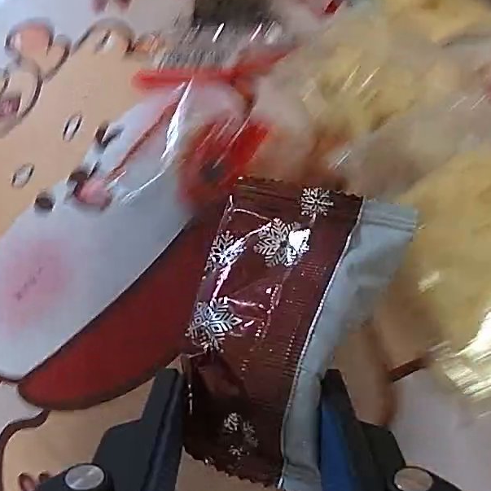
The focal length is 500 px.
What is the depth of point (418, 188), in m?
0.153
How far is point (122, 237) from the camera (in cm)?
19.4
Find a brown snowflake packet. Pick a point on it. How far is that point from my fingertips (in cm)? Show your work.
Where the fingertips would meet: pixel (239, 390), depth: about 13.1 cm
Brown snowflake packet: pixel (300, 264), depth: about 11.6 cm
Ahead = object depth - fingertip depth = 11.6 - 13.1 = -1.5 cm
Right of the fingertips: about 1.4 cm
Down from the fingertips: about -3.4 cm
Distance = sqrt(ahead^2 + right^2 + down^2) = sqrt((-1.5)^2 + 1.4^2 + (-3.4)^2) = 4.0 cm
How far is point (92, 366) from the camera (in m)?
0.174
